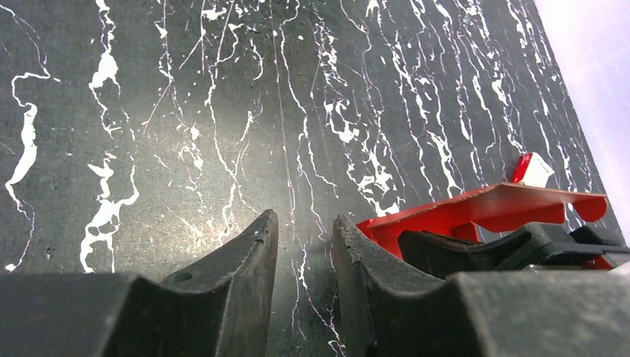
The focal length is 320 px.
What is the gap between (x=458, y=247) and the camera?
0.181m

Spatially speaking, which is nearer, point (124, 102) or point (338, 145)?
point (124, 102)

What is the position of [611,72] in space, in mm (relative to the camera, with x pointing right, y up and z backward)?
(537, 193, -564)

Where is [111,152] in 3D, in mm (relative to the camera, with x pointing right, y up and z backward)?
(-122, 18, -197)

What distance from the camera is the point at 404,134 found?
333mm

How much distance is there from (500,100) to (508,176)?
12.1 centimetres

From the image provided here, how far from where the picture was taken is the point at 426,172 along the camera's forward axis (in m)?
0.331

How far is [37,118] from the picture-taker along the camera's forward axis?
184mm

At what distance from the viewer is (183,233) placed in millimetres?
204

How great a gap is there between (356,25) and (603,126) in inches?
20.82

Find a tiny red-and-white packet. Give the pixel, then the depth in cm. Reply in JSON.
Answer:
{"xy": [532, 170], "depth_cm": 40.7}

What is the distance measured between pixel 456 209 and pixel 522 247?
0.220 feet

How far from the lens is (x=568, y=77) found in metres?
0.602

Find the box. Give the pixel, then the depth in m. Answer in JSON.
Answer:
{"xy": [505, 204], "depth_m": 0.215}

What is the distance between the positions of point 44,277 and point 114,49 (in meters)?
0.233

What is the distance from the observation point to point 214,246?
211mm

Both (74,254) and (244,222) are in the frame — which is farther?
(244,222)

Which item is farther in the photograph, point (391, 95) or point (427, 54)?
point (427, 54)

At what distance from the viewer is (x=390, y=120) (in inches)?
12.96
